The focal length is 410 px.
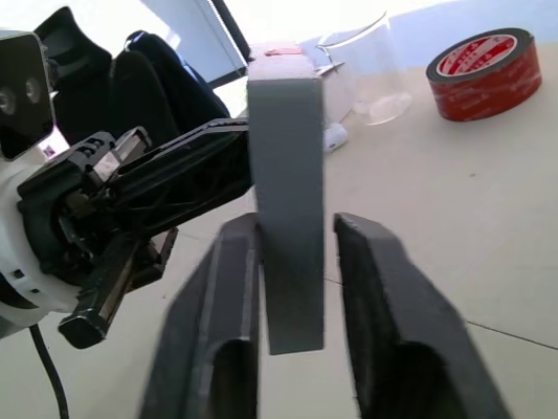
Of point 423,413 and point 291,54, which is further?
point 291,54

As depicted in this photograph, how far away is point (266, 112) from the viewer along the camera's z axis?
84 mm

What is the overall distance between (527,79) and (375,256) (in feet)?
1.500

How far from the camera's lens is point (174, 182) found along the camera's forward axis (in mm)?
150

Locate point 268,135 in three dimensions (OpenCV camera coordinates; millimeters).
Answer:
(-2, -15, 86)

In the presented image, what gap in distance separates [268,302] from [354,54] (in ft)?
1.615

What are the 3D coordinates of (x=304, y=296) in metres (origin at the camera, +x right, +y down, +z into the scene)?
(0.006, 0.022, 0.102)

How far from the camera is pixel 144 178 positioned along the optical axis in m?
0.150

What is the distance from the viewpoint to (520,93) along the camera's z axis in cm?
44.1

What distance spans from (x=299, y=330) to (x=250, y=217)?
0.033 m

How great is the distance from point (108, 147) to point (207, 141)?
0.051m

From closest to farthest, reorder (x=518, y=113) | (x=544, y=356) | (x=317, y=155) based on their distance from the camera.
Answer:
1. (x=317, y=155)
2. (x=544, y=356)
3. (x=518, y=113)

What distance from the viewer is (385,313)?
2.58 inches

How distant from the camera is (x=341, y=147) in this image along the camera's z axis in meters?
0.582

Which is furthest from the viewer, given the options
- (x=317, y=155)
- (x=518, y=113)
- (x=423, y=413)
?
(x=518, y=113)

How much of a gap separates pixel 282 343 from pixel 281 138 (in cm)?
5.5

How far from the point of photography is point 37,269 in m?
0.147

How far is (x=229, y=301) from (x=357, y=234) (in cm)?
3.2

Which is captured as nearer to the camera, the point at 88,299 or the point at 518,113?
the point at 88,299

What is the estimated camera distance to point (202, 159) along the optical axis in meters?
0.145

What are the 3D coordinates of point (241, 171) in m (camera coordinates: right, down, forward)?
(-0.014, -0.014, 0.150)

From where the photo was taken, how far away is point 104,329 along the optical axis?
128 mm

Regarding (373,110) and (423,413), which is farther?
(373,110)
